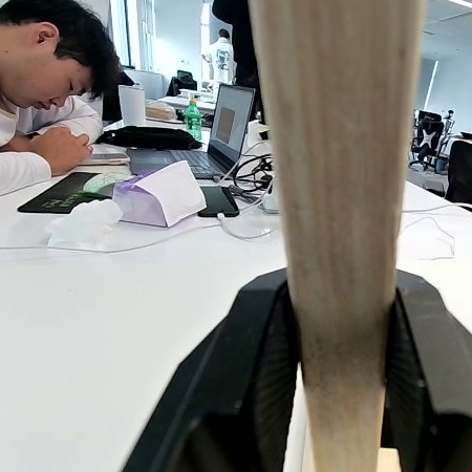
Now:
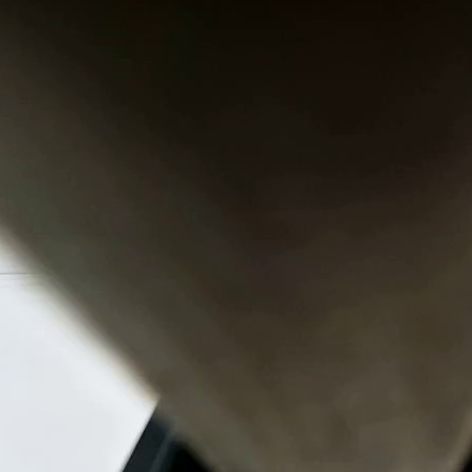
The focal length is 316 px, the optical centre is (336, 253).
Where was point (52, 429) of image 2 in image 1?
[50, 406]
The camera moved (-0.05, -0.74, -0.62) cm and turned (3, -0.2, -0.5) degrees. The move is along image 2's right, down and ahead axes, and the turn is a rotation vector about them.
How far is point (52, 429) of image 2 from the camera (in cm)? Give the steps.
Same point in image 1: (50, 406)
Lens distortion: small
Without the rotation = (50, 406) rotated by (-3, 0.2, 0.5) degrees = (43, 424)
Parallax in x = 43 - 52 = -9 px, too small to triangulate
Depth: about 23.4 cm
